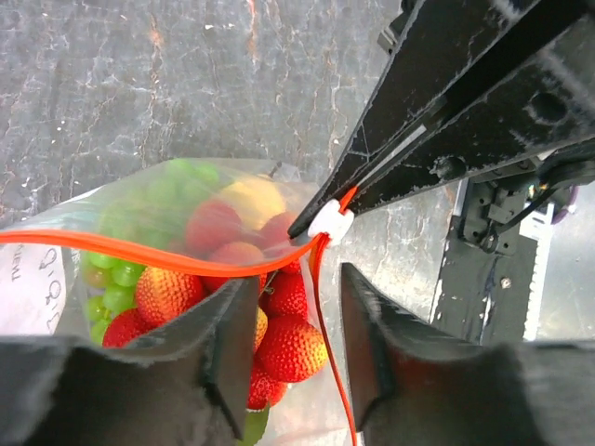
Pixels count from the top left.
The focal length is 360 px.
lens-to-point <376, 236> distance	386 millimeters
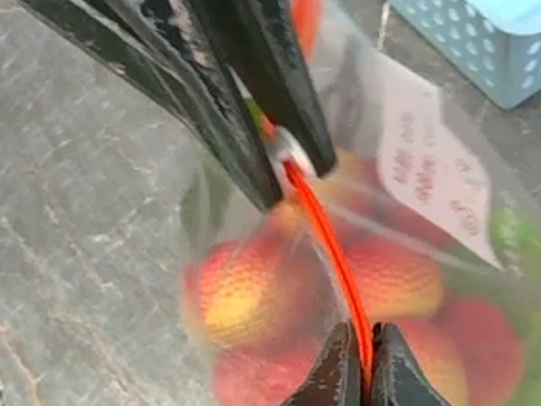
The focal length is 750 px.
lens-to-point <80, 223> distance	470 millimeters
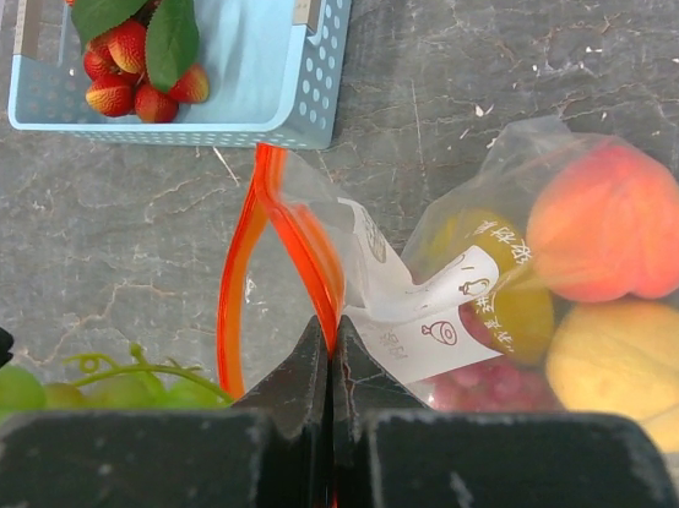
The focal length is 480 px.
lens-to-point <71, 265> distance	495 millimeters
